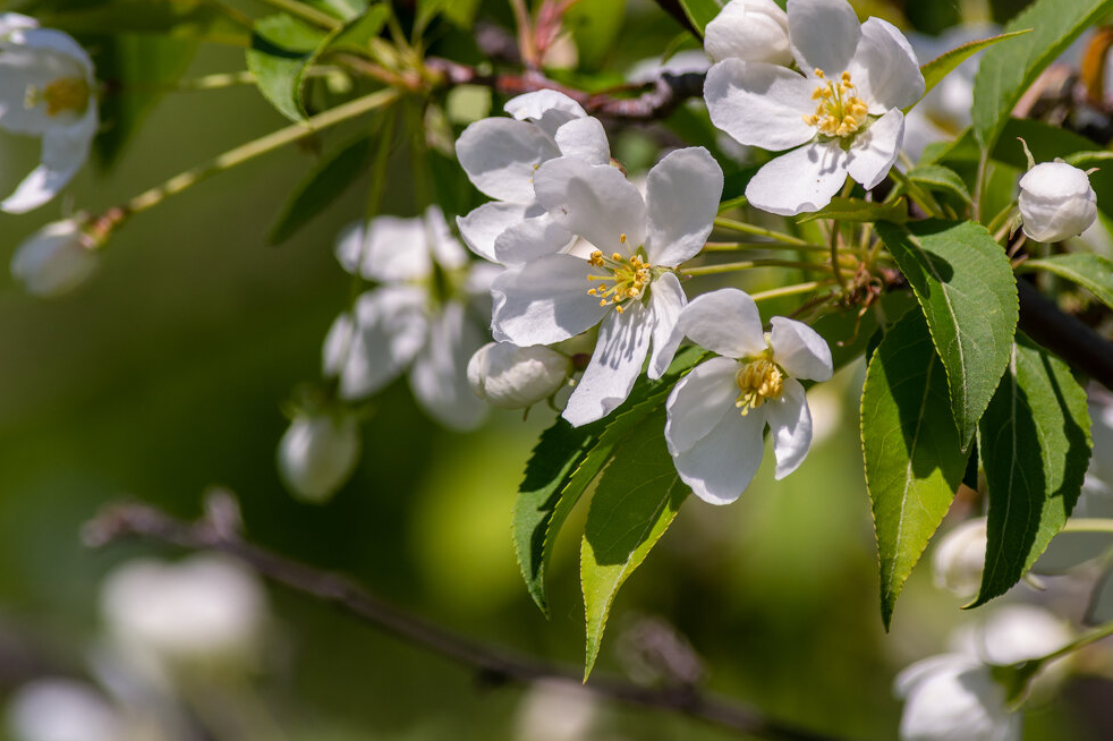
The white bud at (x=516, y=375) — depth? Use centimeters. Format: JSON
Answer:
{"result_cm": 27.4}
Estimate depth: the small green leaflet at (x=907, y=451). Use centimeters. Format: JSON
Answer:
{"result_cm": 25.8}
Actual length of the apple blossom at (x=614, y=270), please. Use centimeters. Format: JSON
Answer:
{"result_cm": 4.0}
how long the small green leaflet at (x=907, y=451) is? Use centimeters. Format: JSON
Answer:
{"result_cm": 4.3}
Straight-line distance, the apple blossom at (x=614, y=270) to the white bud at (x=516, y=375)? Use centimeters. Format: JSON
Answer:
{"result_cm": 2.1}
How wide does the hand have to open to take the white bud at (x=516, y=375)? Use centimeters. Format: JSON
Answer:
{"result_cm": 0.9}
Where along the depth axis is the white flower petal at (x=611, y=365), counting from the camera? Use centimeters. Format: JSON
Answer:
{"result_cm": 26.4}
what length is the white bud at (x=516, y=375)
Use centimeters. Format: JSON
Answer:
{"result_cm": 1.5}
